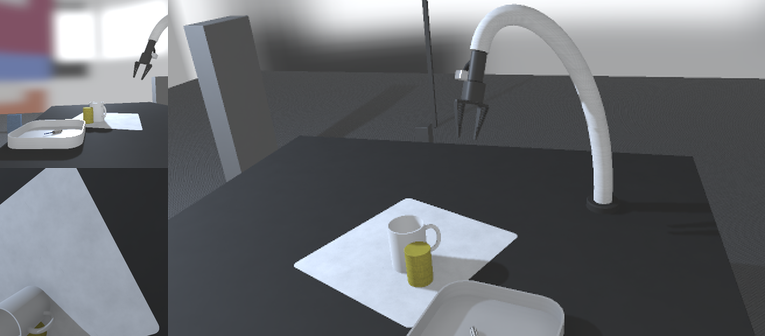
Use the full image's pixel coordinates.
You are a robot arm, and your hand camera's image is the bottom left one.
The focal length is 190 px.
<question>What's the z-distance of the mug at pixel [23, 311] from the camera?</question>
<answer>36 centimeters</answer>
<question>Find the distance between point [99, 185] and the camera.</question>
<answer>35 centimeters</answer>
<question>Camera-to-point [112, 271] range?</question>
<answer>38 centimeters</answer>
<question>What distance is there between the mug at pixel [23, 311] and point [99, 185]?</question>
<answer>28 centimeters</answer>
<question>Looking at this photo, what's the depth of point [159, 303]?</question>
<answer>36 centimeters</answer>
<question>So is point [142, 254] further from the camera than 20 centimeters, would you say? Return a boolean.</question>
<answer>True</answer>
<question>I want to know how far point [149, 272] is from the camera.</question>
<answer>35 centimeters</answer>
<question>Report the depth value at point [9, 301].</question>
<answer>37 centimeters</answer>
